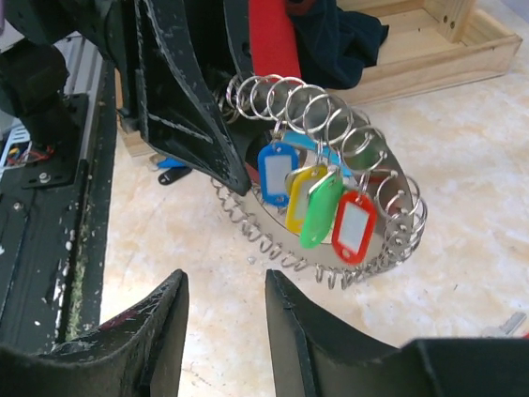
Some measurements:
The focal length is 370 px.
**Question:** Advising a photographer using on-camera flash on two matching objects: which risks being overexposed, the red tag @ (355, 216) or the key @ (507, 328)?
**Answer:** the red tag

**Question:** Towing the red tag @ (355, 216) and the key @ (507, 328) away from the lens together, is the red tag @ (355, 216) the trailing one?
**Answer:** yes

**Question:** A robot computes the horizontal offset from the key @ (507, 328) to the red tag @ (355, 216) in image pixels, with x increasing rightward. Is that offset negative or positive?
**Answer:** negative

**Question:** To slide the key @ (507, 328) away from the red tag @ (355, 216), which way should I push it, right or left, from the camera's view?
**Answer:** right

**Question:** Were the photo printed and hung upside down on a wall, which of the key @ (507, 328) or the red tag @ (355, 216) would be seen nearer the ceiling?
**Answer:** the key

